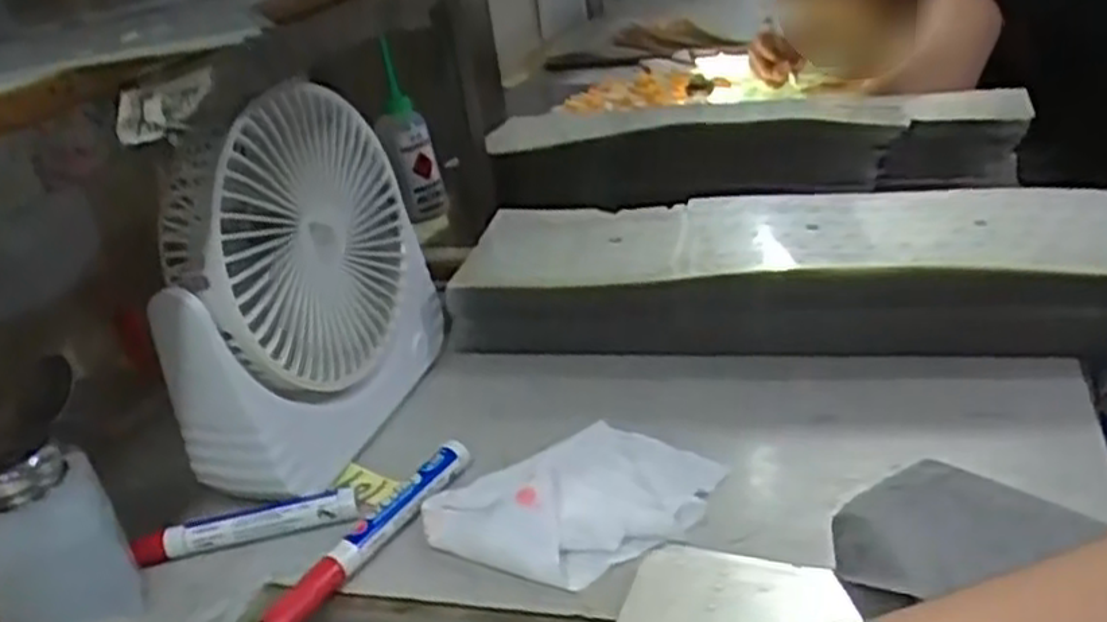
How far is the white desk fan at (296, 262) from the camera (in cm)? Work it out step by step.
Opposite edges: (296, 79), (296, 496)
Real size ≈ 23.4 cm
Apparent size = 496 - 79 = 417 px
Focal length ≈ 940 px
Depth = focal length · real size / apparent size = 940 · 23.4 / 417 = 52.7 cm
